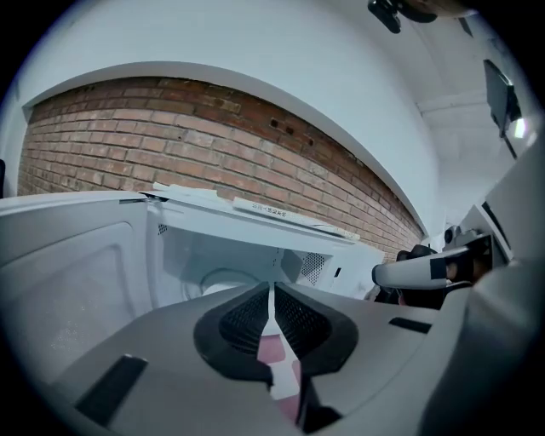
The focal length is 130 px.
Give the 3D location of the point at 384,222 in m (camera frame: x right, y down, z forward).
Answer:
(0.939, 0.050, 0.880)

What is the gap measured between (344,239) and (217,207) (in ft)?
0.717

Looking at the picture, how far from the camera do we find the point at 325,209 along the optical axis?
2.102 feet

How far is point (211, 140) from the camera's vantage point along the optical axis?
421mm

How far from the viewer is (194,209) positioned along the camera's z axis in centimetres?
13.3

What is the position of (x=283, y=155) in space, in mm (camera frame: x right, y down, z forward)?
(48, -264, 520)

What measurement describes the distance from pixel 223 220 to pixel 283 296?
0.104m

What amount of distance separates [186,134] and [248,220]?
490 mm

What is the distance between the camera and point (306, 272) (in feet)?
0.908

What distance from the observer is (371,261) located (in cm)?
21.3

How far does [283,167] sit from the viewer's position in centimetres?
53.0

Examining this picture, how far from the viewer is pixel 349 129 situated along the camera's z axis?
44.6 cm

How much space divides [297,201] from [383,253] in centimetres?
40.4

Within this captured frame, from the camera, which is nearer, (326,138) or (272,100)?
(272,100)

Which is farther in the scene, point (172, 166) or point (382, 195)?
point (382, 195)

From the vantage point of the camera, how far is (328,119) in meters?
0.418

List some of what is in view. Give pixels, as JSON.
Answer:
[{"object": "open door", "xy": [69, 272]}]

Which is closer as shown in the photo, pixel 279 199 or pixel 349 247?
pixel 349 247
